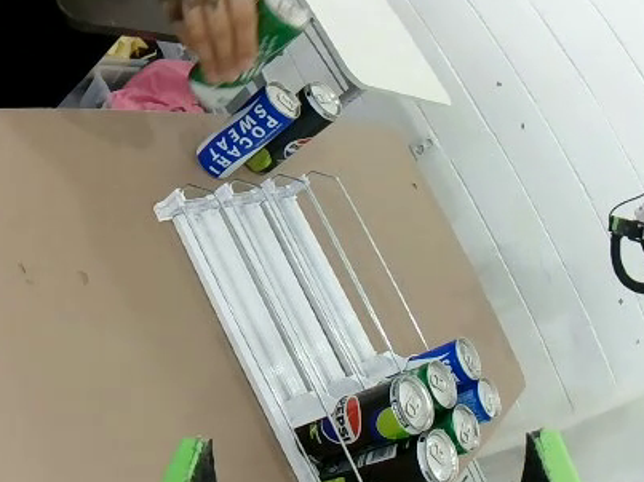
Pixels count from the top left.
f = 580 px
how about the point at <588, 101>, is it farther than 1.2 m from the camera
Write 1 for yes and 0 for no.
1
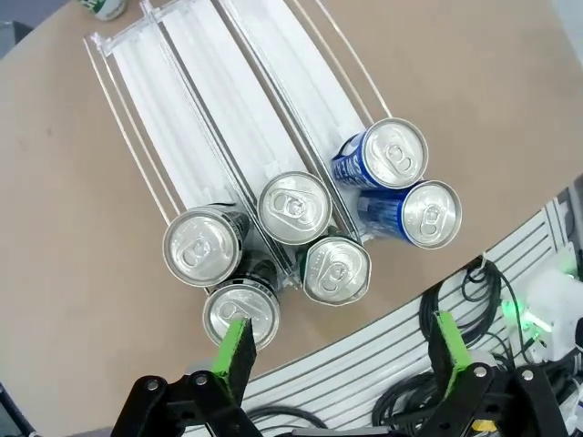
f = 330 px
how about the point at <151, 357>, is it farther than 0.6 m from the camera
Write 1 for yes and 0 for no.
0
